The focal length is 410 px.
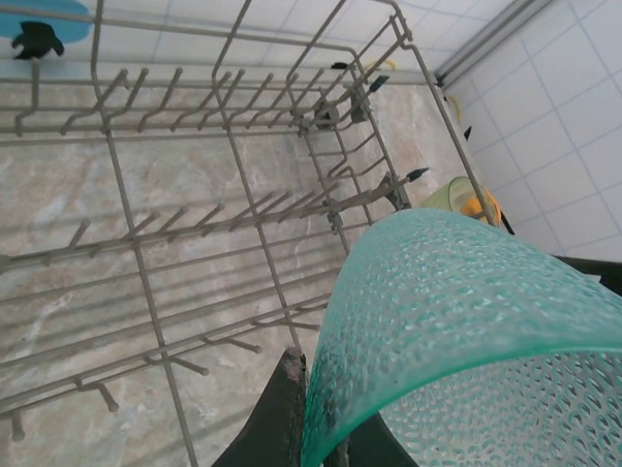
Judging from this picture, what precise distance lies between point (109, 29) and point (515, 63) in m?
0.60

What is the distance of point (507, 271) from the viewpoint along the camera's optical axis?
8.0 centimetres

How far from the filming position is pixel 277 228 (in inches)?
16.81

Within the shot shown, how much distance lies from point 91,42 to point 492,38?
1.934ft

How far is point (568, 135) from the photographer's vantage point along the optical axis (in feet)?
2.03

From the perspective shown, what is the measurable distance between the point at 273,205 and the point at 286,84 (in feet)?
0.56

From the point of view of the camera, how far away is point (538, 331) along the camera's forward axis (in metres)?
0.06

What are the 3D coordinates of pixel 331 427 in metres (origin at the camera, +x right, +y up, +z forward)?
(0.003, -0.033, 0.068)

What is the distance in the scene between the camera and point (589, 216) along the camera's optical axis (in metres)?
0.62

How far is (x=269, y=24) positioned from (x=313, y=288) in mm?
307

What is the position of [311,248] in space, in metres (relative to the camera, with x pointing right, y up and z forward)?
(0.001, -0.016, 0.440)

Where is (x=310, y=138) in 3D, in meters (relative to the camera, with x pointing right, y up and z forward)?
(-0.001, 0.114, 0.491)

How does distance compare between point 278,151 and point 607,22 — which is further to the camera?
point 607,22

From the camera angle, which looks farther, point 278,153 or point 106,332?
point 278,153

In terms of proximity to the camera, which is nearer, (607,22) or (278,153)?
(278,153)

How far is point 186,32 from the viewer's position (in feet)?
1.30

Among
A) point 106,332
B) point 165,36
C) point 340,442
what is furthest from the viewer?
point 165,36

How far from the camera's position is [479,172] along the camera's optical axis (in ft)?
2.28

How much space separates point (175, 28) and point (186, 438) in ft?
1.21

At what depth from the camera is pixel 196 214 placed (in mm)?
388

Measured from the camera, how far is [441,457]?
11.6 centimetres

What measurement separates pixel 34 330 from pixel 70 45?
0.27m

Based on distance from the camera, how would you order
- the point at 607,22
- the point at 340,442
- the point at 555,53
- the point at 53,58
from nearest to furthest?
the point at 340,442, the point at 53,58, the point at 607,22, the point at 555,53
